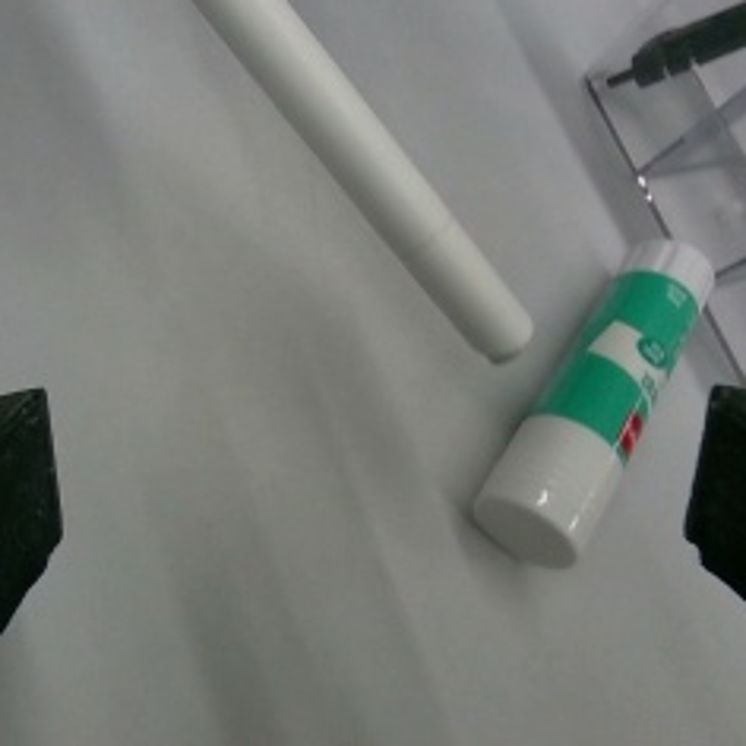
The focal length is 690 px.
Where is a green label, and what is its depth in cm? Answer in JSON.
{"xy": [611, 374], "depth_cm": 16.5}
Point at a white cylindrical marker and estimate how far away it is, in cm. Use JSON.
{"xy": [260, 26], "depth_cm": 11.4}
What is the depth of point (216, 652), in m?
0.139
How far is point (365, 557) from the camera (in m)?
0.155
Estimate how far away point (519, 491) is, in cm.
15.0
